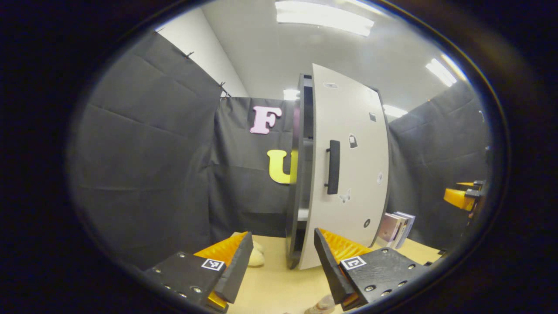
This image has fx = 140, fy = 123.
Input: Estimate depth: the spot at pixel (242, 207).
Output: Around 1.072 meters
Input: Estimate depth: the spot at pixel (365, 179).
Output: Around 0.405 meters
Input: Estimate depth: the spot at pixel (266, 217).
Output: Around 1.074 meters
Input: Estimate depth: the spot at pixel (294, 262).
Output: Around 0.458 meters
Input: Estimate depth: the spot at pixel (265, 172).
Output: Around 1.162 meters
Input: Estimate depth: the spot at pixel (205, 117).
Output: Around 1.117 meters
